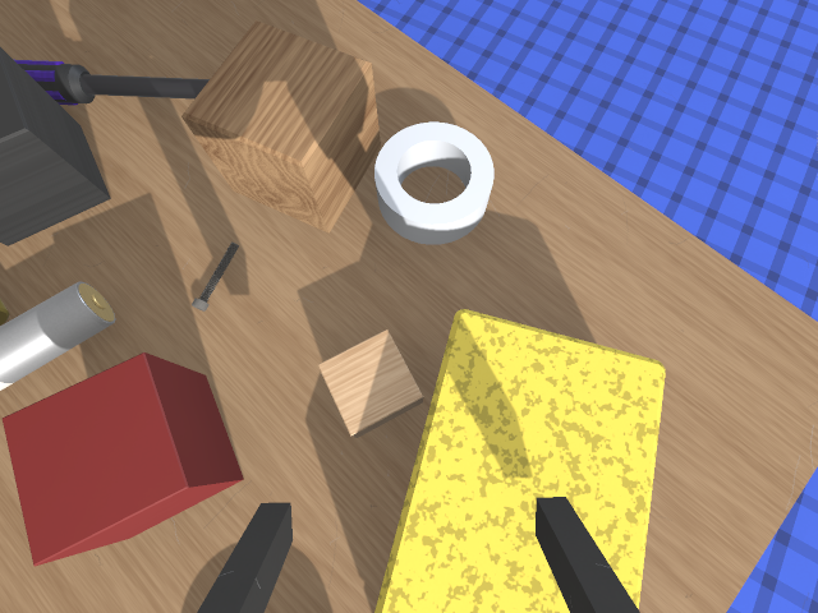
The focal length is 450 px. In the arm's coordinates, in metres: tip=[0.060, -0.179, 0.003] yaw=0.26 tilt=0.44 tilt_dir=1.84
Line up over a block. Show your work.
Block: at (371, 383)
Spot straight below the gripper: (413, 511)
Error right in the picture ≈ -0.014 m
Error up in the picture ≈ 0.041 m
Picture right, in the arm's axes = (cos(yaw), sin(yaw)) = (cos(0.26), sin(0.26)) = (0.966, 0.257)
Picture up, in the arm's axes = (-sin(yaw), cos(yaw)) = (-0.257, 0.966)
Move = error right × picture right + error up × picture up = -0.014 × (0.966, 0.257) + 0.041 × (-0.257, 0.966) = (-0.024, 0.036) m
New position = tip + move = (0.060, -0.179) + (-0.024, 0.036) = (0.036, -0.143) m
Distance to move = √((-0.024)² + 0.036²) = 0.043 m
Lined up already (within 0.02 m)? 0.043 ≥ 0.02, so no
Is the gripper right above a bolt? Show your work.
Bolt: at (215, 279)
Spot straight below the gripper: (413, 511)
Error right in the picture ≈ -0.084 m
Error up in the picture ≈ 0.091 m
Picture right, in the arm's axes = (cos(yaw), sin(yaw)) = (cos(0.26), sin(0.26)) = (0.966, 0.257)
Picture up, in the arm's axes = (-sin(yaw), cos(yaw)) = (-0.257, 0.966)
Move = error right × picture right + error up × picture up = -0.084 × (0.966, 0.257) + 0.091 × (-0.257, 0.966) = (-0.105, 0.066) m
New position = tip + move = (0.060, -0.179) + (-0.105, 0.066) = (-0.045, -0.113) m
Distance to move = √((-0.105)² + 0.066²) = 0.124 m
Lined up (within 0.02 m)? 0.124 ≥ 0.02, so no
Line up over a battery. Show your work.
Battery: at (51, 330)
Spot straight below the gripper: (413, 511)
Error right in the picture ≈ -0.139 m
Error up in the picture ≈ 0.066 m
Picture right, in the arm's axes = (cos(yaw), sin(yaw)) = (cos(0.26), sin(0.26)) = (0.966, 0.257)
Picture up, in the arm's axes = (-sin(yaw), cos(yaw)) = (-0.257, 0.966)
Move = error right × picture right + error up × picture up = -0.139 × (0.966, 0.257) + 0.066 × (-0.257, 0.966) = (-0.151, 0.028) m
New position = tip + move = (0.060, -0.179) + (-0.151, 0.028) = (-0.091, -0.151) m
Distance to move = √((-0.151)² + 0.028²) = 0.154 m
Lined up already (within 0.02 m)? 0.154 ≥ 0.02, so no
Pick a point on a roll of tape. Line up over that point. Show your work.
Roll of tape: at (439, 153)
Spot straight below the gripper: (413, 511)
Error right in the picture ≈ 0.016 m
Error up in the picture ≈ 0.148 m
Picture right, in the arm's axes = (cos(yaw), sin(yaw)) = (cos(0.26), sin(0.26)) = (0.966, 0.257)
Picture up, in the arm's axes = (-sin(yaw), cos(yaw)) = (-0.257, 0.966)
Move = error right × picture right + error up × picture up = 0.016 × (0.966, 0.257) + 0.148 × (-0.257, 0.966) = (-0.023, 0.147) m
New position = tip + move = (0.060, -0.179) + (-0.023, 0.147) = (0.037, -0.032) m
Distance to move = √((-0.023)² + 0.147²) = 0.149 m
Lined up already (within 0.02 m)? 0.149 ≥ 0.02, so no
